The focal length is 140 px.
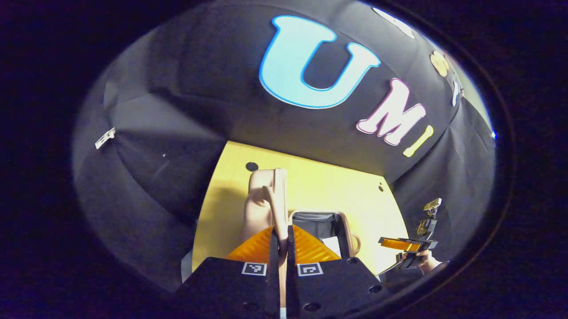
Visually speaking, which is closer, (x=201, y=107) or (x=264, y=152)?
(x=201, y=107)

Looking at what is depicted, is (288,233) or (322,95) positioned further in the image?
(322,95)

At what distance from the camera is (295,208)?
0.50 m

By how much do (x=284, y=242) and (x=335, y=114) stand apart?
0.48 metres

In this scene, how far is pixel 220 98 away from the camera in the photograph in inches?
15.21

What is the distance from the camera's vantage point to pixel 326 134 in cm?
54.0

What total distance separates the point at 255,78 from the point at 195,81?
7.98 inches

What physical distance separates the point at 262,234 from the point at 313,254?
4.9 centimetres

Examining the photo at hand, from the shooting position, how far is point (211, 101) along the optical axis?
394 millimetres

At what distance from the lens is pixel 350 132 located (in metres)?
0.53

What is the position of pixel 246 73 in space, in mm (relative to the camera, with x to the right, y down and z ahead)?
(-114, -286, 322)

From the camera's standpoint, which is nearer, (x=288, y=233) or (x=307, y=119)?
(x=288, y=233)

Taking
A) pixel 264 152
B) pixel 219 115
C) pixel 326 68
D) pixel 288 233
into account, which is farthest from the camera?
pixel 264 152

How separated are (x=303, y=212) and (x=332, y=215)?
108 millimetres

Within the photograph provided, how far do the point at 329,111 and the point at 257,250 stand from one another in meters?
0.48

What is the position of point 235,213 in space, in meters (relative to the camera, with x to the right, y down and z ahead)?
(-0.162, 0.183, 0.404)

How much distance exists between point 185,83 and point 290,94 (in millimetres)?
359

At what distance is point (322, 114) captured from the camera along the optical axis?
1.506 feet

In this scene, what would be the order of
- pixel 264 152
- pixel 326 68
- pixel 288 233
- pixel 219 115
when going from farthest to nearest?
pixel 264 152 > pixel 219 115 > pixel 326 68 > pixel 288 233

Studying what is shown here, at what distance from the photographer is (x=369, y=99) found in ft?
1.32

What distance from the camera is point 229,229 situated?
35.8cm

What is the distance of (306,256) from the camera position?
0.252 ft

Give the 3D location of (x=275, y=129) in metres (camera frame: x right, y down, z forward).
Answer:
(-0.044, -0.139, 0.515)
